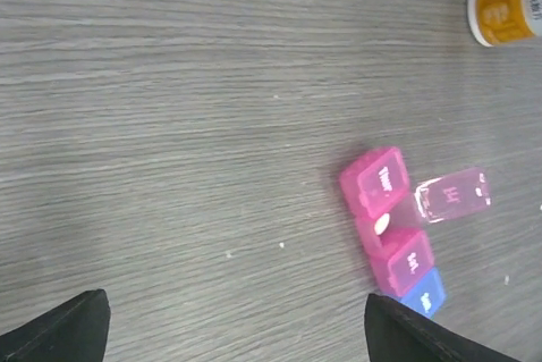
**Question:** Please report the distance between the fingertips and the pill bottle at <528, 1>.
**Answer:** ~0.297 m

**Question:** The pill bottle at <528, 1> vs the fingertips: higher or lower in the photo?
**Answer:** higher

